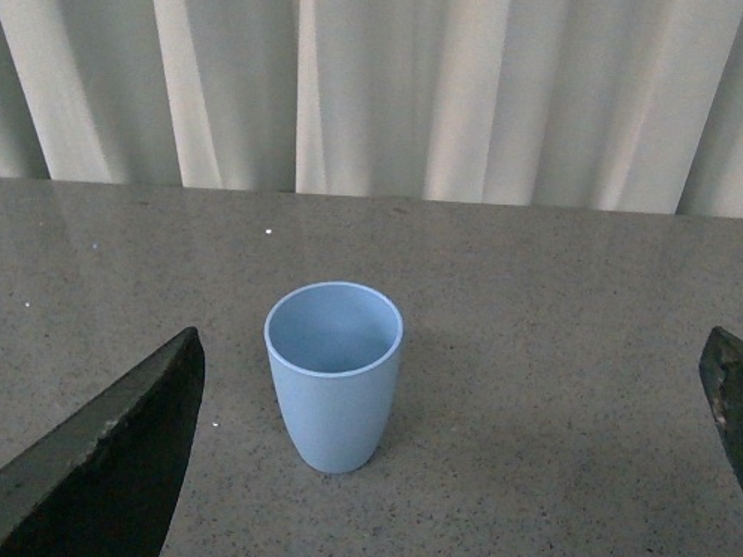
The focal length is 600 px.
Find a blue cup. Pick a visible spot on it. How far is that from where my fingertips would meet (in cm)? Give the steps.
Where the fingertips would meet: pixel (443, 349), depth ≈ 10.2 cm
Blue cup: pixel (334, 333), depth ≈ 39.5 cm
Forward = object depth − fingertip depth = 39.5 − 10.2 = 29.3 cm
Right of the fingertips ≈ -4.7 cm
Down from the fingertips ≈ 5.1 cm
Distance = √(forward² + right² + down²) = √(29.3² + (-4.7)² + 5.1²) = 30.1 cm
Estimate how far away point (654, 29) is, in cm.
57.6
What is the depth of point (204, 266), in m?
0.564
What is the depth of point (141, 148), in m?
0.694
